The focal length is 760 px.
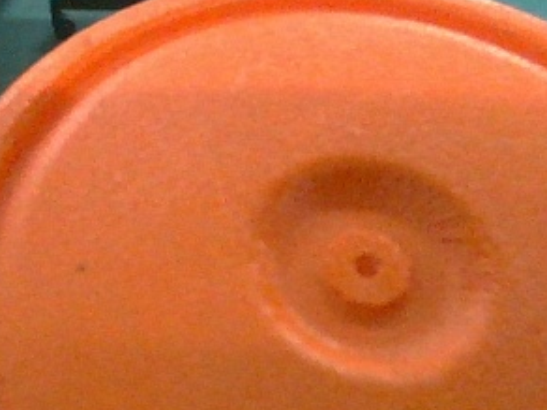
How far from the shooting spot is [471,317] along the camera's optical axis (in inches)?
2.80

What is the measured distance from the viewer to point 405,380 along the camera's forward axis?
68mm

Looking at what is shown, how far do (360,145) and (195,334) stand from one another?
24 millimetres

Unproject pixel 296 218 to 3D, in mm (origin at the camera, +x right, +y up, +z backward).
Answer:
(2, -1, -72)

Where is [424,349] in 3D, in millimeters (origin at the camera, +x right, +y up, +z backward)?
(13, -13, -69)

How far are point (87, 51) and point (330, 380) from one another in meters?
0.039

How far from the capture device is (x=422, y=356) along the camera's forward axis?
6.9 centimetres

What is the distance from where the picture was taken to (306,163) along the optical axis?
0.238 ft

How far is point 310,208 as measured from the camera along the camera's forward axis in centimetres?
7.2

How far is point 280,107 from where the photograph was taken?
0.242ft

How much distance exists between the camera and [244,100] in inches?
2.91

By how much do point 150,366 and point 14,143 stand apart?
25 mm

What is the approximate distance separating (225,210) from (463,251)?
23mm

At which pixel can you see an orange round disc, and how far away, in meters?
(356, 313), 0.069 meters

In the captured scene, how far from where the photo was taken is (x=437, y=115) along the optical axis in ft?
0.245
